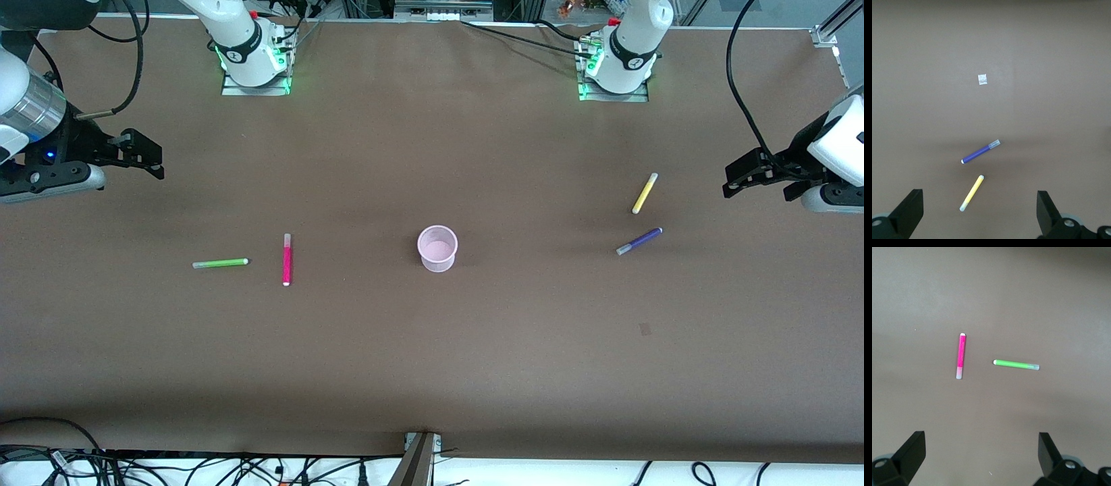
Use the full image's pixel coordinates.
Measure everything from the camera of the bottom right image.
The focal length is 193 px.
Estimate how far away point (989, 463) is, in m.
0.615
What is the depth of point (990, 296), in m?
0.541
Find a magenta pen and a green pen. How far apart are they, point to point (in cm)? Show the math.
Magenta pen: at (961, 356), depth ≈ 55.8 cm
Green pen: at (1016, 365), depth ≈ 56.5 cm
Difference in the image plane ≈ 16.1 cm
Depth difference = 56.5 - 55.8 = 0.7 cm
Distance = sqrt(difference in the image plane^2 + depth difference^2) = sqrt(16.1^2 + 0.7^2) = 16.1 cm
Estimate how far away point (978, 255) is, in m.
0.525
